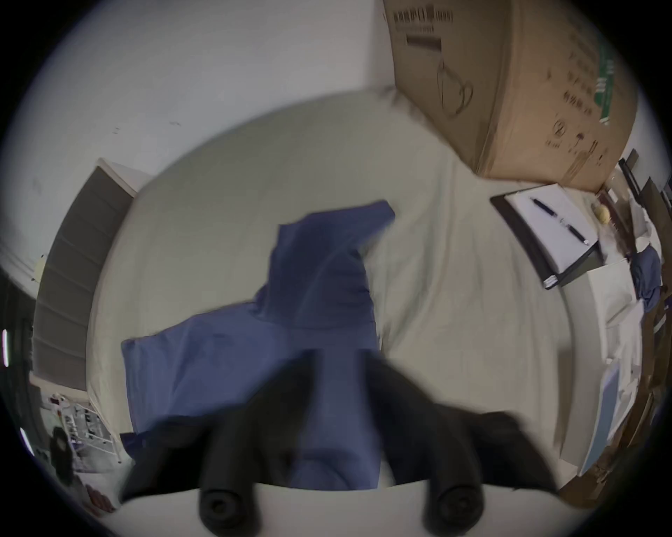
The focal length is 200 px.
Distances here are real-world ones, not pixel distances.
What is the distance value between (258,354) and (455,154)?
0.468m

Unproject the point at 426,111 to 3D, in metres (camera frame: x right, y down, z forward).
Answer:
(0.235, -0.407, 0.374)

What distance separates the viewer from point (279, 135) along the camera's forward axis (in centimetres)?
43.8

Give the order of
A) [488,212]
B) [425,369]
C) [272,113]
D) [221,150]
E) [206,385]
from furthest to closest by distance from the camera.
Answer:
1. [272,113]
2. [221,150]
3. [488,212]
4. [206,385]
5. [425,369]

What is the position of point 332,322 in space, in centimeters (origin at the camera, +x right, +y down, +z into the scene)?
(-0.3, 5.6, 20.5)

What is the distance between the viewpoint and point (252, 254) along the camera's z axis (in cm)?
27.8

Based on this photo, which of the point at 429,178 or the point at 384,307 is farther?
the point at 429,178

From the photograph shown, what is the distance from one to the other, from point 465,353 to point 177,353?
1.283 ft

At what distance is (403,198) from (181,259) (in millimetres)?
417

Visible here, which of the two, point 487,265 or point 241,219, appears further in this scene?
point 241,219

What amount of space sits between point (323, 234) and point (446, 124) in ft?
1.213

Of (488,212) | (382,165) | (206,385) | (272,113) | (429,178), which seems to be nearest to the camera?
(206,385)

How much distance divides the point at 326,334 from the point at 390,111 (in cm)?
54.4

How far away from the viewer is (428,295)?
207 millimetres

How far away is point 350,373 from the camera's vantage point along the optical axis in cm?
18.3

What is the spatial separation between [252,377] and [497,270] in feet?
1.078

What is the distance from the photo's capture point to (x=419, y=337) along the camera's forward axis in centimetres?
19.1

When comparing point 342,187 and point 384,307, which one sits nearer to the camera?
point 384,307

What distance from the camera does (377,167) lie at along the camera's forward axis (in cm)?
30.7

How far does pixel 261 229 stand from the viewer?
296mm

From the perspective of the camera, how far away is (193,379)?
21.0cm

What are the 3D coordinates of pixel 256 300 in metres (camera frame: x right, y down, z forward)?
(-0.102, 0.041, 0.242)

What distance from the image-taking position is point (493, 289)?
0.192 meters
